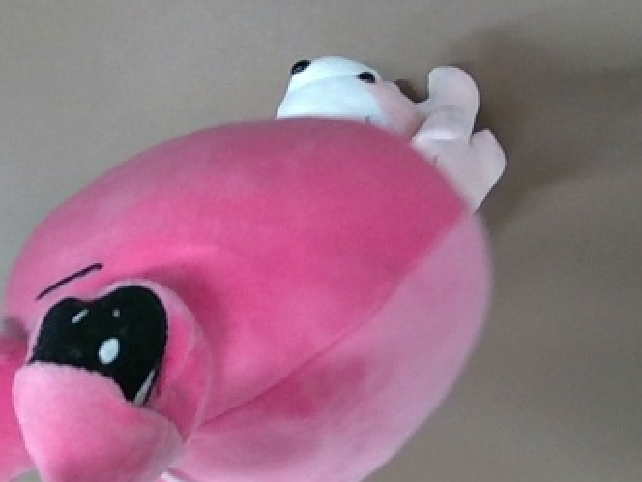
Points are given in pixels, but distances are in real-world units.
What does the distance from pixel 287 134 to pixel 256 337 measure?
7.8 centimetres

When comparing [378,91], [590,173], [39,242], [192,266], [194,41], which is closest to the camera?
[192,266]

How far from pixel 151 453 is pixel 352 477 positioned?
0.10m

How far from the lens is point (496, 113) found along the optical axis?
1.840 feet

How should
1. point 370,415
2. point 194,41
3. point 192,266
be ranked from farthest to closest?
point 194,41 > point 370,415 > point 192,266

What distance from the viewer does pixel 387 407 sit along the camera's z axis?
0.802 ft

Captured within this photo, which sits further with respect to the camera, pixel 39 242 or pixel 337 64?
pixel 337 64

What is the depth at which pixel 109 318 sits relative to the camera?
193mm

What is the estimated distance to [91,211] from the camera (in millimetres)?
252

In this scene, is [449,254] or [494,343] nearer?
[449,254]

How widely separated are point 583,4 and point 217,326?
15.69 inches

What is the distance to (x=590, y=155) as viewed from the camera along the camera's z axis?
21.22 inches

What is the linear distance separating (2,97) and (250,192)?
70.3cm

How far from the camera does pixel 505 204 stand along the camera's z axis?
0.58m

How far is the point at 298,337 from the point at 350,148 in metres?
0.07

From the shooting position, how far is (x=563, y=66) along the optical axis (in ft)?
1.73

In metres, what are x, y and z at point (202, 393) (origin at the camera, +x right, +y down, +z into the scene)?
(-0.032, 0.041, 0.198)

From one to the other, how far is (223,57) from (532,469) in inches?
17.80

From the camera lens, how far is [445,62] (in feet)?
1.86

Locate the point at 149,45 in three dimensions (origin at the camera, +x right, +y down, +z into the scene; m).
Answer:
(-0.161, -0.182, 0.699)

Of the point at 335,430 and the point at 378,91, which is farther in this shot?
the point at 378,91

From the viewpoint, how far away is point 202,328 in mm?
208

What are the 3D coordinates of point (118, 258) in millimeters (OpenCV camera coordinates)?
(-63, 6, 228)
